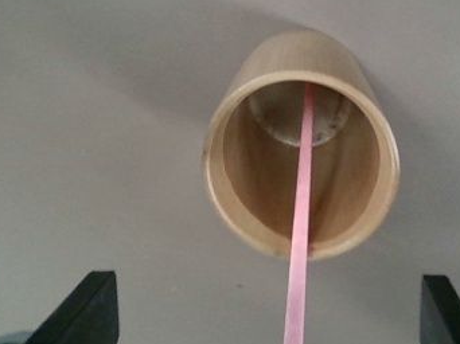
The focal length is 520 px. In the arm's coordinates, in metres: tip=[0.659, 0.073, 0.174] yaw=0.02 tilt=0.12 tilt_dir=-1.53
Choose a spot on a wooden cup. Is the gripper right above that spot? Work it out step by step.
Wooden cup: pixel (253, 136)
Spot straight below the gripper: (287, 133)
Offset right in the picture ≈ -0.019 m
Offset up in the picture ≈ 0.006 m
Picture right, in the arm's axes = (cos(yaw), sin(yaw)) = (cos(0.02), sin(0.02)) = (1.000, 0.020)
Picture up, in the arm's axes = (-sin(yaw), cos(yaw)) = (-0.020, 1.000)
Move = offset right · picture right + offset up · picture up = -0.019 · (1.000, 0.020) + 0.006 · (-0.020, 1.000) = (-0.019, 0.006) m
Target = tip + move = (0.659, 0.073) + (-0.019, 0.006) = (0.640, 0.079) m
Distance to move = √((-0.019)² + 0.006²) = 0.01992 m
Lined up (within 0.02 m)? 0.01992 < 0.02, so yes
